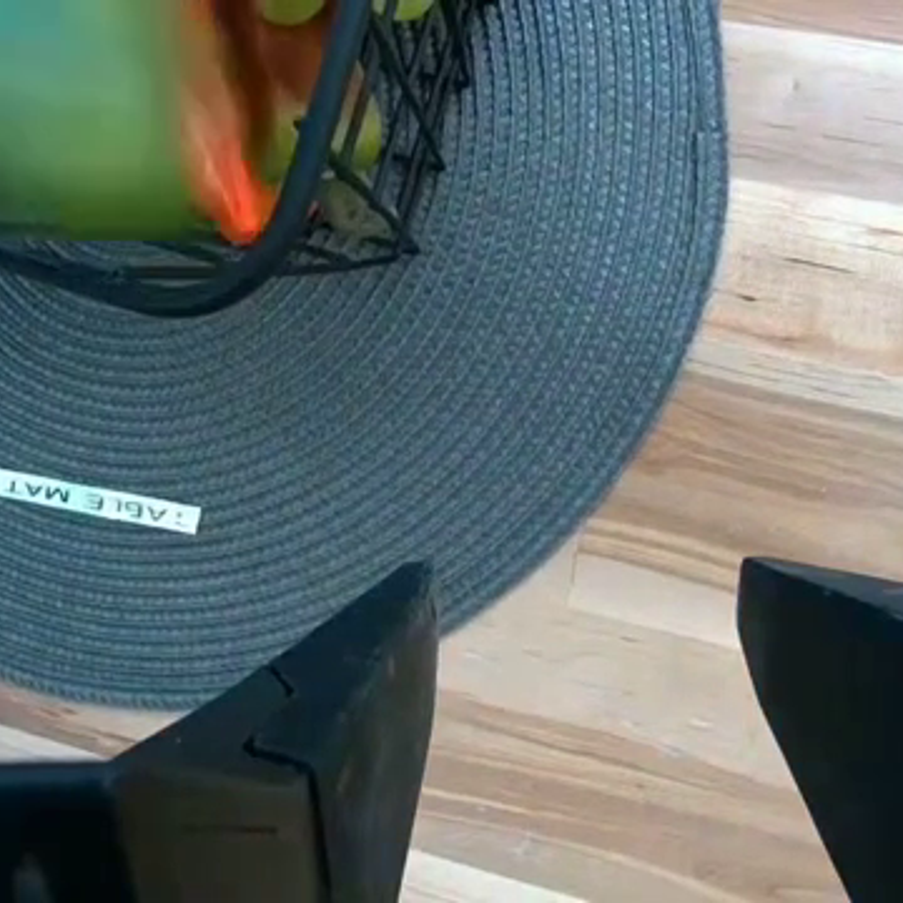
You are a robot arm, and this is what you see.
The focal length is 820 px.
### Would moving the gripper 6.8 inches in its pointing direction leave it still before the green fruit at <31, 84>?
No

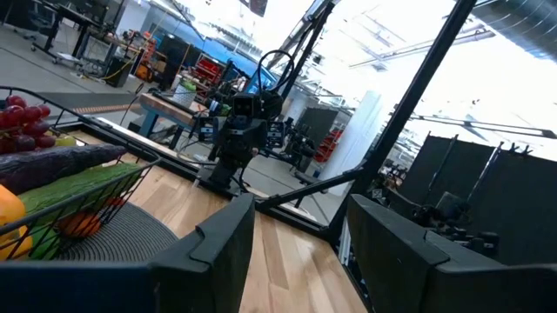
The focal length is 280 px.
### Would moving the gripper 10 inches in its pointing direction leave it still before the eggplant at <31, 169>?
No

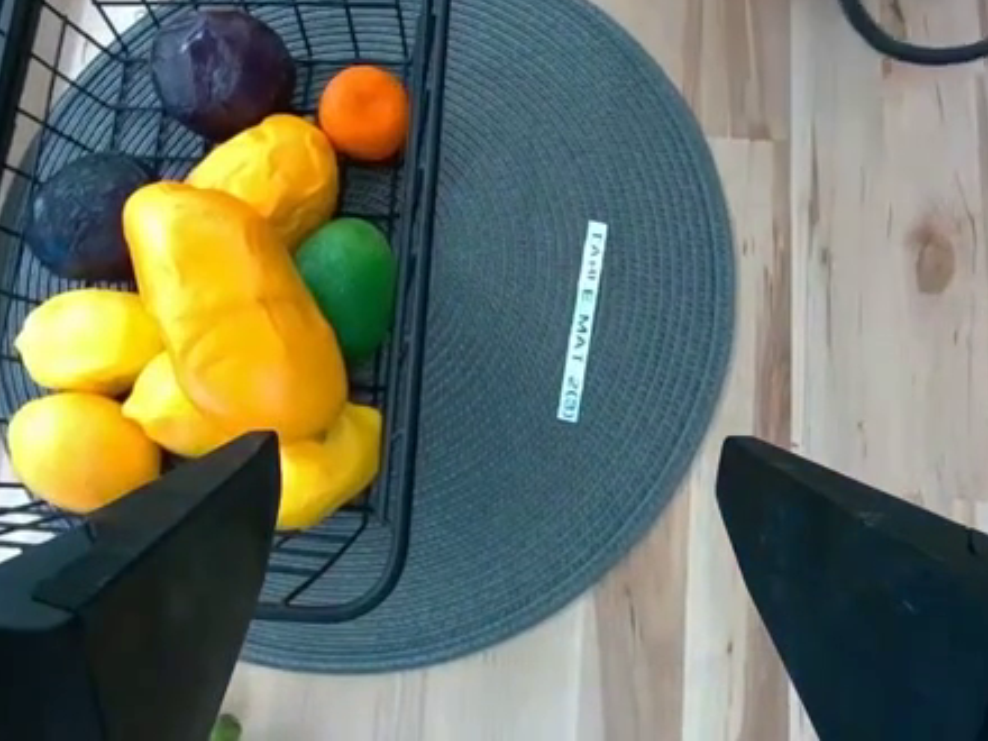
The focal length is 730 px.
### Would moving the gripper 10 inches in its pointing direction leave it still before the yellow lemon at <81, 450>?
No

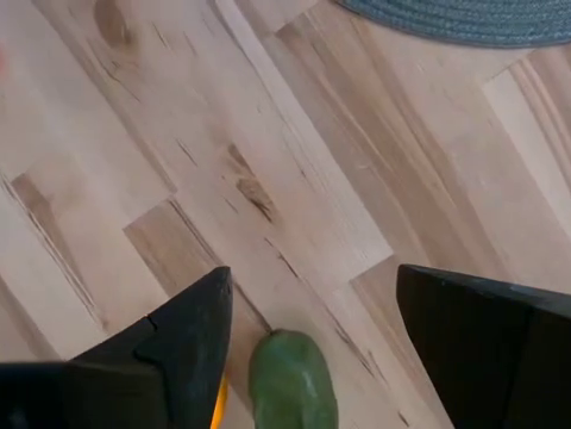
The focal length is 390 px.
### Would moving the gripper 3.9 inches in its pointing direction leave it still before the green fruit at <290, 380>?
No

